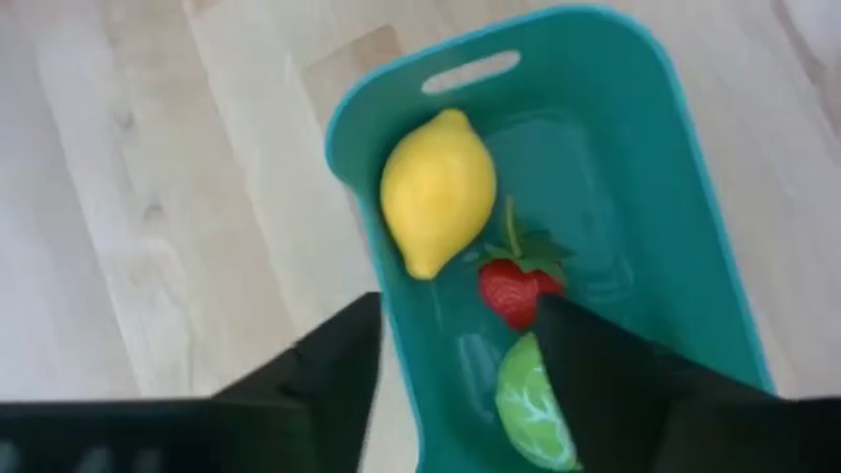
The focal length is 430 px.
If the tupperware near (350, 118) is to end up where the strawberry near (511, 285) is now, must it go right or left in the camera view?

right

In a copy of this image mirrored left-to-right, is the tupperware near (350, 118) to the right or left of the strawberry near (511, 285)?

right

